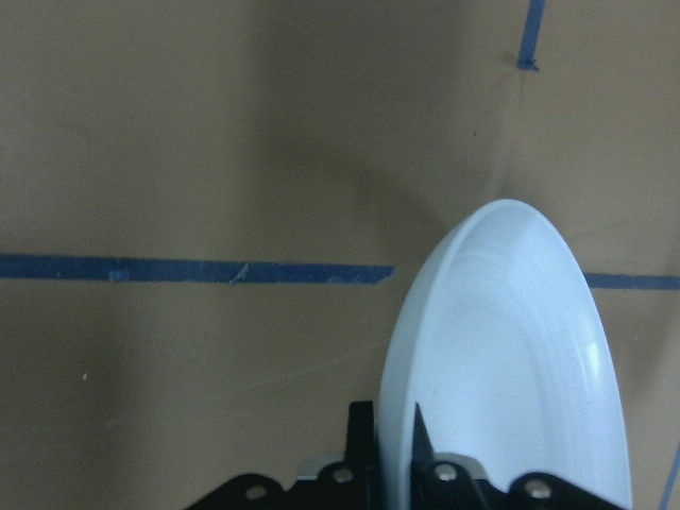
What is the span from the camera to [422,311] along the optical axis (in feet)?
0.472

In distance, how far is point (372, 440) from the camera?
0.434 ft

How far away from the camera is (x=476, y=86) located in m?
0.249

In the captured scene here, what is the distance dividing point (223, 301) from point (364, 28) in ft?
0.461

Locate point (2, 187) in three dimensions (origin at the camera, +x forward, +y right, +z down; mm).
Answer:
(187, -129, -26)

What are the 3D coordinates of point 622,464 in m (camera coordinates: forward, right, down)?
(0.237, 0.135, 0.100)

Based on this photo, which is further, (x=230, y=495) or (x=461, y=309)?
(x=461, y=309)

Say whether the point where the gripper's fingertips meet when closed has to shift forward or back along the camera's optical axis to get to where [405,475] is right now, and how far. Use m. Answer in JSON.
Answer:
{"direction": "back", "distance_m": 0.040}

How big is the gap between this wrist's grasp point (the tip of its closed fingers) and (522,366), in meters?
0.098

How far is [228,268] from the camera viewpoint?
22.7cm

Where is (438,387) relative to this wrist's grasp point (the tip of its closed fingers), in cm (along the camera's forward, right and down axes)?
(3.6, 2.6, -0.5)

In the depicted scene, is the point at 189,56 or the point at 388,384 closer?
the point at 388,384

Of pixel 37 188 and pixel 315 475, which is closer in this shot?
pixel 315 475

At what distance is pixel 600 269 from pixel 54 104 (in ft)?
1.024

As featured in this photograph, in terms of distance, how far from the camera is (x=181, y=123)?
0.204 meters

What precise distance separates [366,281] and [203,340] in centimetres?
8.5

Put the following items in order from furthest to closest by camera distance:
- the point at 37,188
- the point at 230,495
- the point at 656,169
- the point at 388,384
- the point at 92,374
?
the point at 656,169 → the point at 92,374 → the point at 37,188 → the point at 388,384 → the point at 230,495

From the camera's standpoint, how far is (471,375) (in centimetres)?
21.1

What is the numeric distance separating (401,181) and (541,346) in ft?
0.343

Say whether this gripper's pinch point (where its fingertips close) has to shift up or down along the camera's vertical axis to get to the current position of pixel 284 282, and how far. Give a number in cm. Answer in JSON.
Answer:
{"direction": "up", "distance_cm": 4.5}

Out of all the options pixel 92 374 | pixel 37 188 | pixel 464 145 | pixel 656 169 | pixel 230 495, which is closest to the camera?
pixel 230 495

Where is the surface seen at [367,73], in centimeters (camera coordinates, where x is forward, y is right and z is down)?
(22.7, 1.1, -8.5)

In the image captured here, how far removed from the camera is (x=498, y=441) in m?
0.216

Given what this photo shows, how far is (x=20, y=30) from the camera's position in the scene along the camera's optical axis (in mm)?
176

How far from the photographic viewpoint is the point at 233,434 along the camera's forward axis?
9.84 inches

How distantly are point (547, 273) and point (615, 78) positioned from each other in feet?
0.444

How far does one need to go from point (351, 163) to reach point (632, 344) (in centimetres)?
25.6
